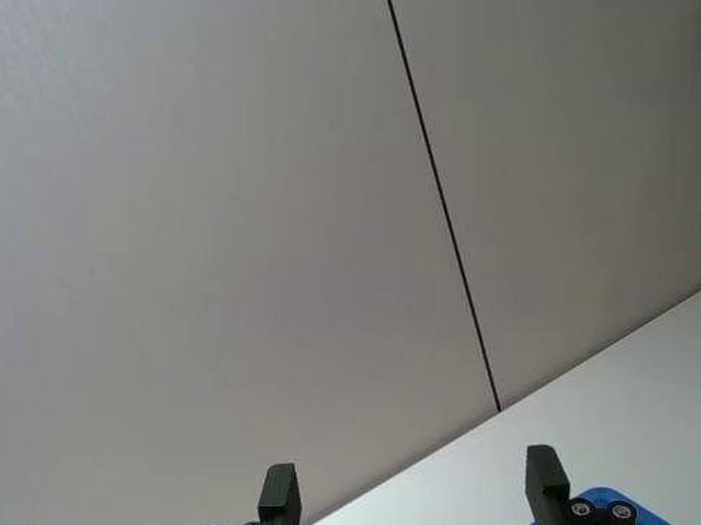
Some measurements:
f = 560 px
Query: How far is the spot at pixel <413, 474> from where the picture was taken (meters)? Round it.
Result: 0.53 metres
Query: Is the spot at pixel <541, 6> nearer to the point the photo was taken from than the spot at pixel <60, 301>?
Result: nope
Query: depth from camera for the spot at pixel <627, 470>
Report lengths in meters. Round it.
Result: 0.45 metres
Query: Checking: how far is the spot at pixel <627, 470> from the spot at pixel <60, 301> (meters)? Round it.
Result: 0.47 metres
